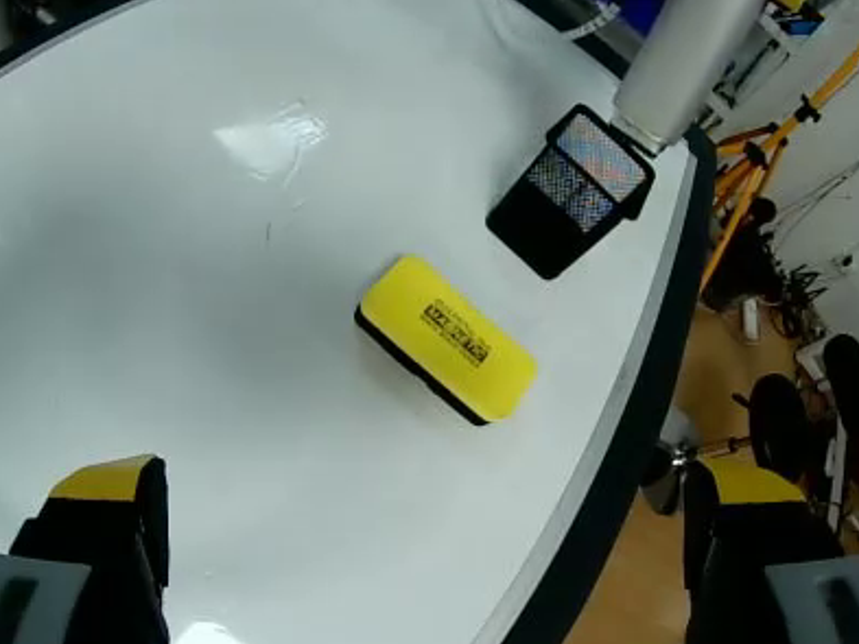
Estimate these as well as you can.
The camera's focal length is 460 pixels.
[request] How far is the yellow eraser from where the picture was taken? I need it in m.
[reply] About 0.266 metres
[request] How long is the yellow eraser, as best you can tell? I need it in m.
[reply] About 0.109 metres
